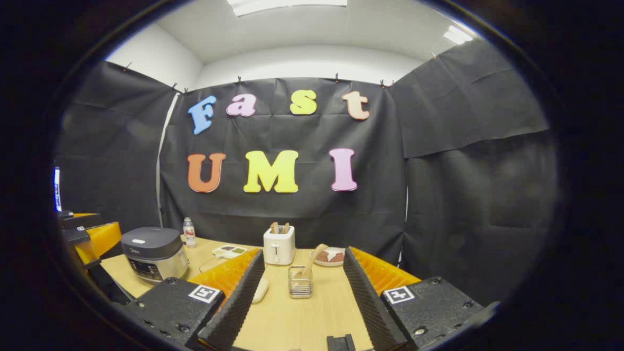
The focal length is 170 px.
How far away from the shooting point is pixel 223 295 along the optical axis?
0.195ft

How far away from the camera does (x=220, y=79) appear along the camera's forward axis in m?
1.241

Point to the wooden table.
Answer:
[302, 319]

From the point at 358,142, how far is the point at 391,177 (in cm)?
35.4

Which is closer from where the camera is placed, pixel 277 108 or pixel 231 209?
pixel 231 209

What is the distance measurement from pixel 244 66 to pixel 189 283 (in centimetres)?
194.6

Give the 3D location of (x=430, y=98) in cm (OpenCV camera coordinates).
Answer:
(80.8, -61.1, 81.8)

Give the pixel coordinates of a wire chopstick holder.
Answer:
[300, 283]

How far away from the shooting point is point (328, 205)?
104.3cm

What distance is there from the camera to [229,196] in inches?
39.69

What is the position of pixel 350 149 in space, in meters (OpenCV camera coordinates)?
(0.257, -0.198, 1.115)

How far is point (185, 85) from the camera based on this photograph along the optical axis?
112.1cm

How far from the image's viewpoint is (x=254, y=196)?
103.5 centimetres

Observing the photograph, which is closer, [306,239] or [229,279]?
[229,279]

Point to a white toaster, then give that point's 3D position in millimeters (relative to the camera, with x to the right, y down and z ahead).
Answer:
[279, 245], at (-138, 338, 656)

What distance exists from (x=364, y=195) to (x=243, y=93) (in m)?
1.289

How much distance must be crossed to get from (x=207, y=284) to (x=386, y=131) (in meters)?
1.332

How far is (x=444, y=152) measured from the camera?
746mm

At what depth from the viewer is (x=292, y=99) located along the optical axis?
1213 millimetres

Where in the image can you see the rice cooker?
[155,253]

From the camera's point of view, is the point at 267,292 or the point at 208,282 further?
the point at 267,292
